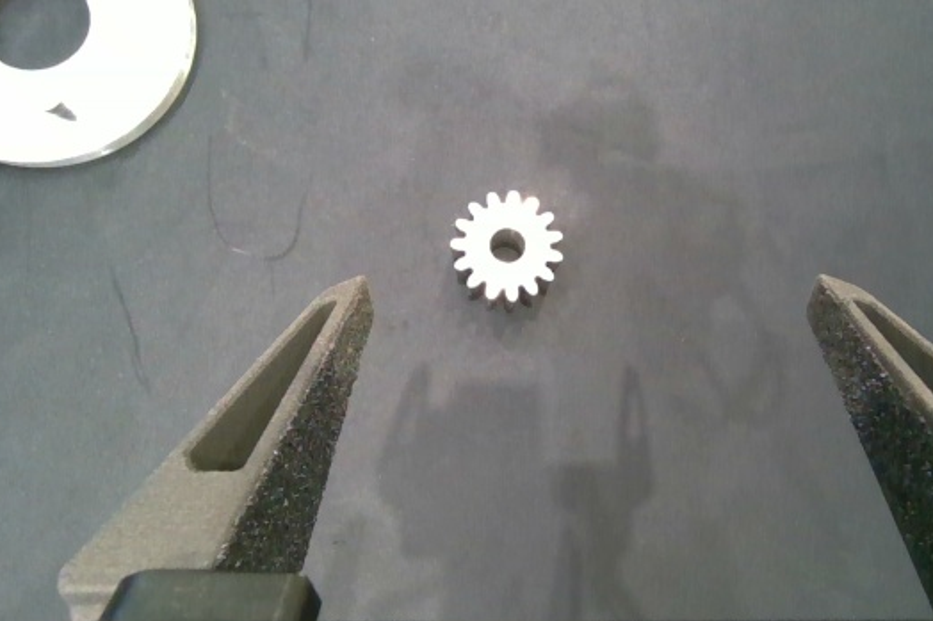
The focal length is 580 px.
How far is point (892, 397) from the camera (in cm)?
9.5
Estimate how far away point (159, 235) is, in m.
0.274
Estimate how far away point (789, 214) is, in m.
0.303
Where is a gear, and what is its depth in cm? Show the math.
Location: (506, 255)
Edge pixels: (484, 298), (526, 198)
Size in pixels = √((526 − 484)² + (298 − 198)²) = 108 px
True size ≈ 4.9 cm
Distance = focal length × true size ÷ size in pixels = 580 × 4.9 ÷ 108 = 26.3 cm
